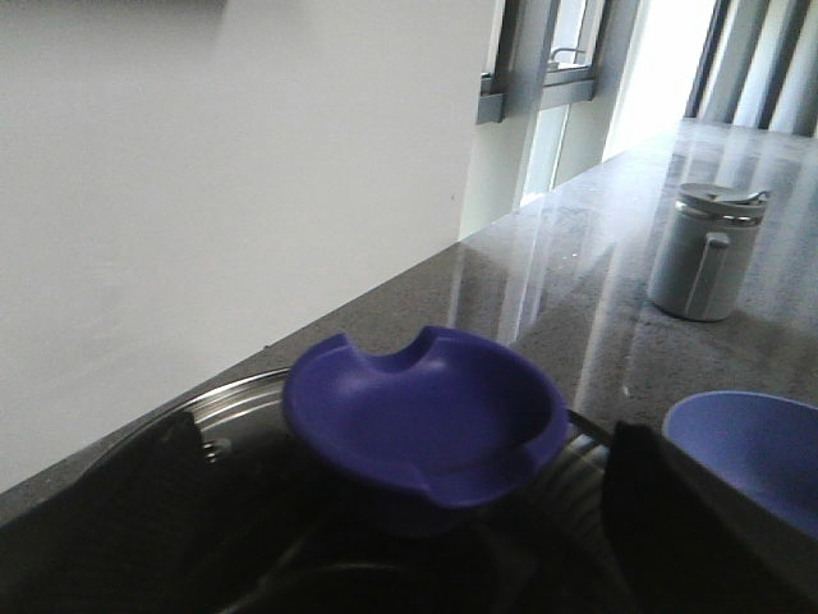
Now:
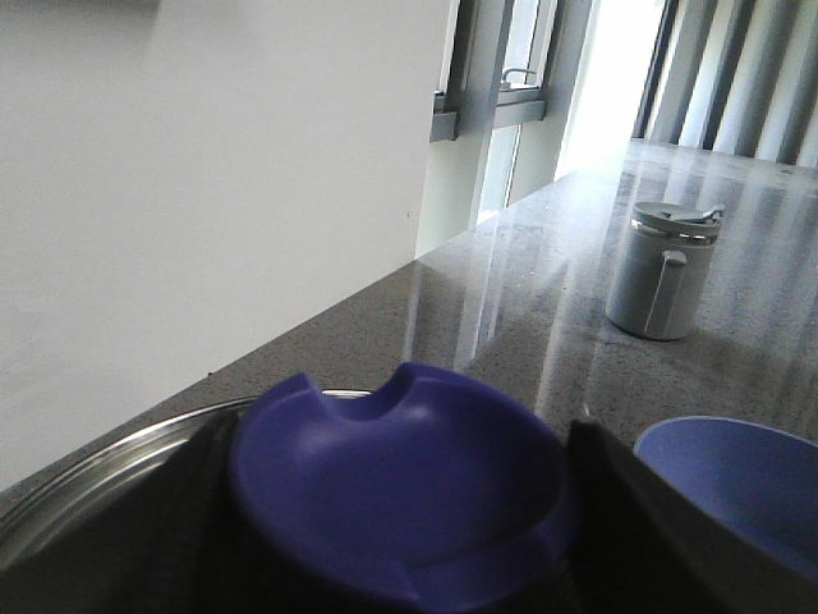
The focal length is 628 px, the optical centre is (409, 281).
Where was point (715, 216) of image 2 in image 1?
[761, 198]
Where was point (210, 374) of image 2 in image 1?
[266, 347]
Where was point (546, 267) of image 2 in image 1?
[589, 249]
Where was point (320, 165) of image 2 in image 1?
[368, 150]
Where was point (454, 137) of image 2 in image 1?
[500, 119]
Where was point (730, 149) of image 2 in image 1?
[787, 128]
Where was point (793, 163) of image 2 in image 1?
out of view
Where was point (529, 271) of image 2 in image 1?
[572, 253]
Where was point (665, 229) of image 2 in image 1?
[708, 211]
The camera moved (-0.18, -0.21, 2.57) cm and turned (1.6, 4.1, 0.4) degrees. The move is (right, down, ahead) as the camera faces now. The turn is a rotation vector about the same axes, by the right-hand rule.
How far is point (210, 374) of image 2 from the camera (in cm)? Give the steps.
Match in image 1: (266, 347)
Lens distortion: small
Without the rotation = (266, 347) rotated by (-1.6, -4.1, -0.4) degrees = (218, 367)
Disparity in x = 218 − 210 = 8 px, too small to triangulate
Depth ≈ 47.9 cm
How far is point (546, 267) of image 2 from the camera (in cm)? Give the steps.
Match in image 1: (589, 249)
Lens distortion: small
Without the rotation = (589, 249) rotated by (-1.6, -4.1, -0.4) degrees = (541, 266)
Disparity in x = 541 − 546 = -5 px, too small to triangulate
Depth ≈ 81.0 cm
